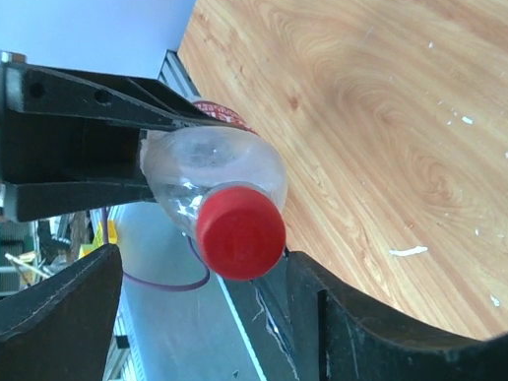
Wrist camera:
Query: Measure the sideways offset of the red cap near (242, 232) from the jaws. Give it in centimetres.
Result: For the red cap near (242, 232): 1.4 centimetres to the right.
